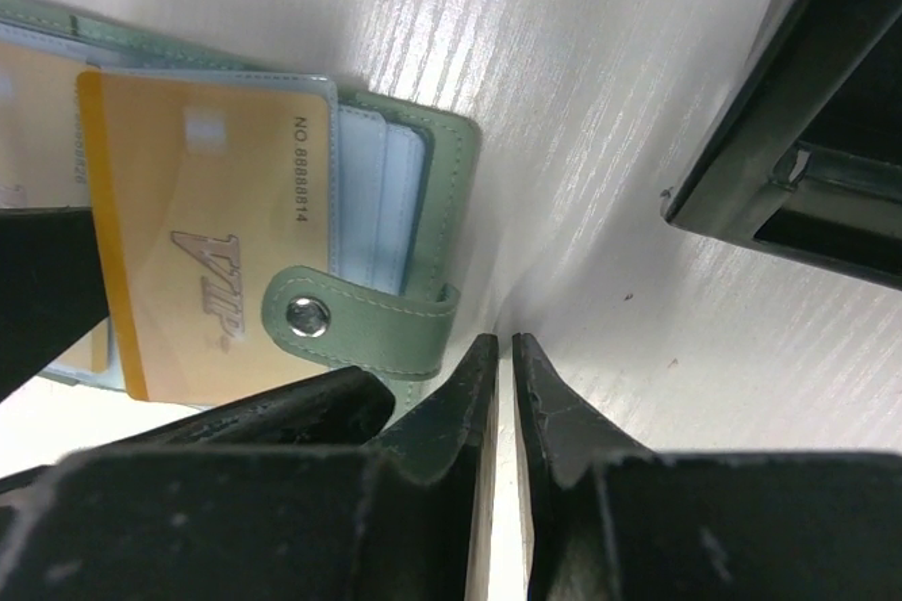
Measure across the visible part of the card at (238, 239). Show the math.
Real size ≈ 5.3 cm
Endpoints: (99, 236), (326, 242)
Size in pixels = √((326 − 99)² + (242 − 236)²) = 227 px
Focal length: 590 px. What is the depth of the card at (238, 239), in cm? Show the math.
Depth = focal length × real size ÷ size in pixels = 590 × 5.3 ÷ 227 = 13.8 cm
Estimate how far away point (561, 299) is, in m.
0.147
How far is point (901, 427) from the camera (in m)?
0.143
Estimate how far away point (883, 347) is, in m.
0.137
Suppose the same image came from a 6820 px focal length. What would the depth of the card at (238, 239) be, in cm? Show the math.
Depth = focal length × real size ÷ size in pixels = 6820 × 5.3 ÷ 227 = 159.2 cm
